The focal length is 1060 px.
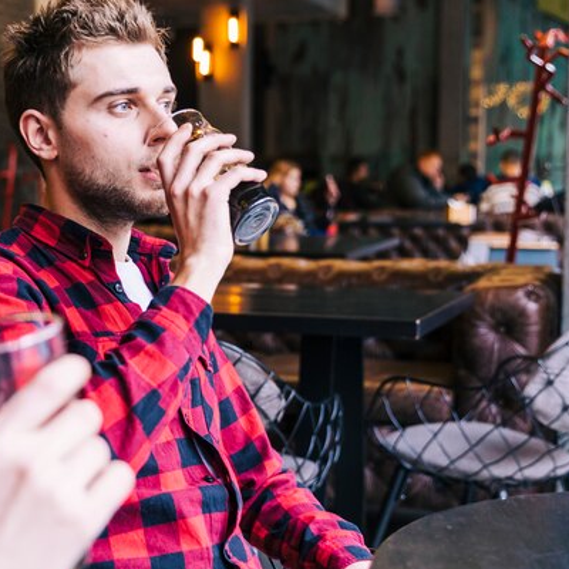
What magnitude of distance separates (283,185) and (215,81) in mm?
4345

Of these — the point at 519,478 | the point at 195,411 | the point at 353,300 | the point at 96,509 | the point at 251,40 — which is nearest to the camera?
the point at 96,509

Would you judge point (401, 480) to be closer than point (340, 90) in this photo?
Yes

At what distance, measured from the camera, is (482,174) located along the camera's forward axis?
14.8 metres

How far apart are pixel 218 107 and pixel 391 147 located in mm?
4674

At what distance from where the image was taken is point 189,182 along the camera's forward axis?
3.55 feet

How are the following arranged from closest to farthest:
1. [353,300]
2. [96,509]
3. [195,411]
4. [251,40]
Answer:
[96,509]
[195,411]
[353,300]
[251,40]

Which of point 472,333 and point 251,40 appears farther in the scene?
point 251,40

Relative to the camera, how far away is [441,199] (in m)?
10.1

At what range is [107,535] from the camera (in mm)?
1178

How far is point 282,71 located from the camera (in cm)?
1600

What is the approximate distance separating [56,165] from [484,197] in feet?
26.2

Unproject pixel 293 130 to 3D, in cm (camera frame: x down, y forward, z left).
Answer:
(-232, 1595, -14)

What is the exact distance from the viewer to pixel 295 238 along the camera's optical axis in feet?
19.0

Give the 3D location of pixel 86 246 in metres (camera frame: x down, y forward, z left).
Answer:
(-0.05, 1.35, 0.25)

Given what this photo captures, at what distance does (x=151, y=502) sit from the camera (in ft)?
3.92

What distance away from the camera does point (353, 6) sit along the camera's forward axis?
15652 millimetres

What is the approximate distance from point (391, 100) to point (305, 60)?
4.81ft

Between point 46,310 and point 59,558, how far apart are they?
2.45ft

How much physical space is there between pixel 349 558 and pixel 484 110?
13779 mm

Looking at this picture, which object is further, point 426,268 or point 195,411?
point 426,268

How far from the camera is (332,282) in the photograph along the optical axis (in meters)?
3.79

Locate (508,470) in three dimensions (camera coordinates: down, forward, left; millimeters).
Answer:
(433, 2486, -522)
